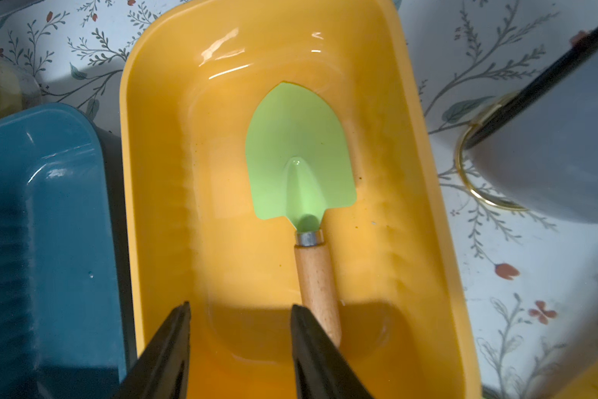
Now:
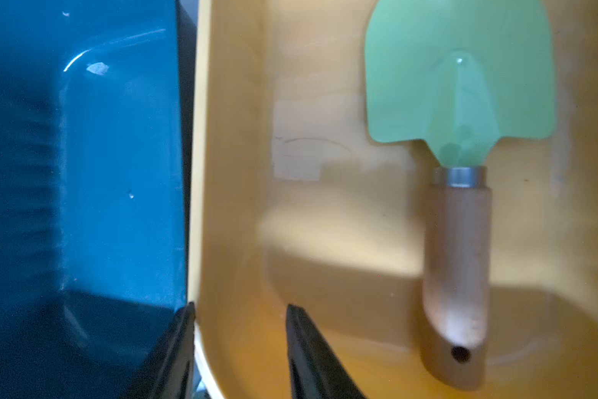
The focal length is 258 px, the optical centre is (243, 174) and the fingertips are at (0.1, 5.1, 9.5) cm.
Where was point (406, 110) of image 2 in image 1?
[273, 196]
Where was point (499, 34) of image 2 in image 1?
[316, 144]
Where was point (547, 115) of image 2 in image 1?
[351, 191]
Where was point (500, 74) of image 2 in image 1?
[320, 170]
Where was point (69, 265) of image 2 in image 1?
[41, 345]
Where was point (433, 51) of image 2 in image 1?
[283, 157]
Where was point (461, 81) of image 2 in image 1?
[300, 175]
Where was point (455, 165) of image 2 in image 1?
[304, 231]
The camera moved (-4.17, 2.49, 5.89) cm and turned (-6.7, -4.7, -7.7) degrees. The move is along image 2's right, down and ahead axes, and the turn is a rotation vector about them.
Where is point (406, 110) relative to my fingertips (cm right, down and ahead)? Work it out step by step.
Same point in image 1: (273, 196)
Lens distortion: small
Without the rotation = (273, 196) rotated by (6.7, 4.7, 7.7) degrees = (293, 171)
Shift in x = 293 - 406 = -113 px
Pixels from centre = 293 - 243 = 50 px
Depth = (focal length · move right - pixels from centre · move ahead) / shift = (258 · (-4.17) - 50 · 5.89) / (-113) = (-1075.86 - 294.5) / (-113) = -1370.36 / (-113) = 12.1 cm
Right of the camera ≈ 7.6 cm
Down from the camera ≈ -2.8 cm
Offset = (right, down, depth) - fingertips = (7.6, -2.8, 12.1) - (0.1, 5.1, 9.5) = (7.5, -7.9, 2.6) cm
Would closing now pinch that exact spot? no
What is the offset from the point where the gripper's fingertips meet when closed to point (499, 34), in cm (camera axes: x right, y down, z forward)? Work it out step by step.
Same point in image 1: (316, 144)
Lens distortion: small
Without the rotation = (316, 144) rotated by (6.7, 4.7, 7.7) degrees = (347, 124)
Shift in x = 347 - 499 = -152 px
Pixels from centre = 347 - 243 = 104 px
Depth = (focal length · move right - pixels from centre · move ahead) / shift = (258 · (-4.17) - 104 · 5.89) / (-152) = (-1075.86 - 612.56) / (-152) = -1688.42 / (-152) = 11.1 cm
Right of the camera ≈ 11.1 cm
Down from the camera ≈ -5.6 cm
Offset = (right, down, depth) - fingertips = (11.1, -5.6, 11.1) - (0.1, 5.1, 9.5) = (11.0, -10.7, 1.6) cm
Would closing now pinch that exact spot? no
